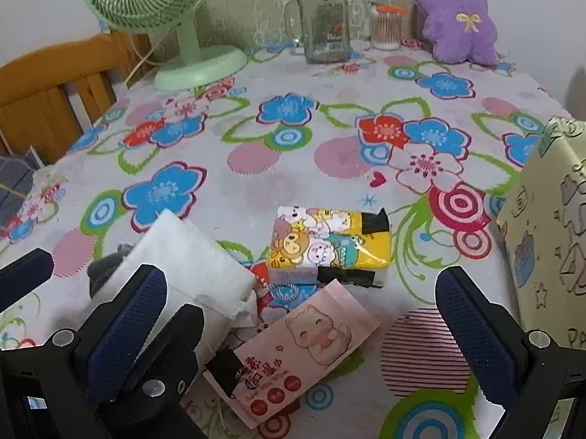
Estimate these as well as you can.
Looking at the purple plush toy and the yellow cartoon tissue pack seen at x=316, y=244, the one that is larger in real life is the purple plush toy.
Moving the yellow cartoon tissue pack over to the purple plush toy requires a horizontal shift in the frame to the right.
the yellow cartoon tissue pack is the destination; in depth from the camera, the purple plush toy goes closer
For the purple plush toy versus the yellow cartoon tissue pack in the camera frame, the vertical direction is up.
